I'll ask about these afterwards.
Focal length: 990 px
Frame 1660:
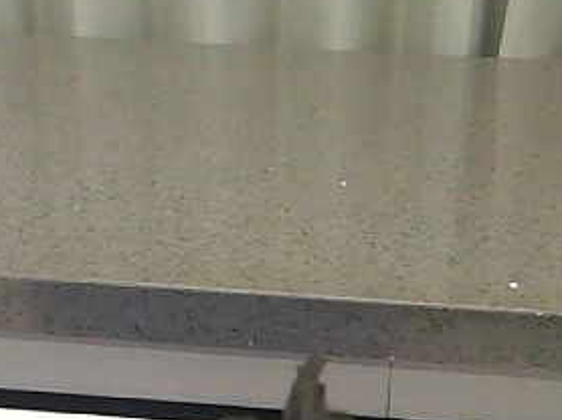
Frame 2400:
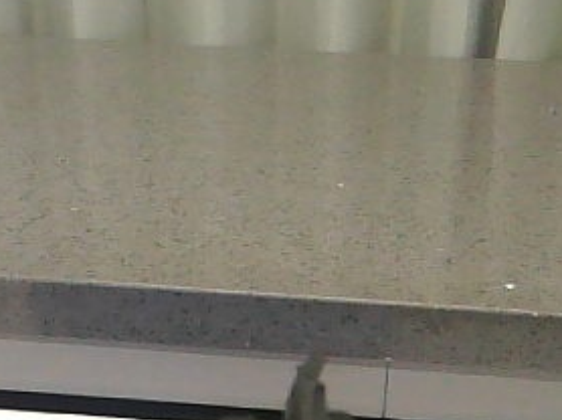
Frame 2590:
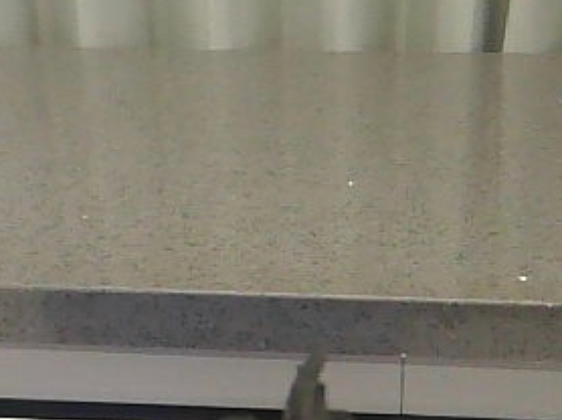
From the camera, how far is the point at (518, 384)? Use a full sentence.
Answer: From the lens, the point at (518, 384) is about 0.60 m away.
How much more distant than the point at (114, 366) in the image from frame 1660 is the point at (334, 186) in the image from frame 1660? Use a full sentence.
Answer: Relative to the point at (114, 366) in the image from frame 1660, the point at (334, 186) in the image from frame 1660 is further back by 0.13 m.
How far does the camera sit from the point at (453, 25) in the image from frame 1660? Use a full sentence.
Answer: The camera sees the point at (453, 25) in the image from frame 1660 at a depth of 1.13 m.
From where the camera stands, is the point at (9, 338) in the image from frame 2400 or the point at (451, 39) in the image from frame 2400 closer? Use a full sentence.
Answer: Of the two, the point at (9, 338) in the image from frame 2400 and the point at (451, 39) in the image from frame 2400, the one nearest the camera is the point at (9, 338) in the image from frame 2400.
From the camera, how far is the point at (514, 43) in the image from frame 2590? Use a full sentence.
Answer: The distance between the lens and the point at (514, 43) in the image from frame 2590 is 1.14 m.
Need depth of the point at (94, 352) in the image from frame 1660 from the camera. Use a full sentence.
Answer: The distance from the camera to the point at (94, 352) in the image from frame 1660 is 0.62 m.
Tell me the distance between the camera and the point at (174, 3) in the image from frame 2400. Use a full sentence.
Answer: In camera coordinates, the point at (174, 3) in the image from frame 2400 has a depth of 1.18 m.
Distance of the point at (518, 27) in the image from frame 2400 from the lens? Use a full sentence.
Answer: Measured from the camera, the point at (518, 27) in the image from frame 2400 is 1.13 m away.
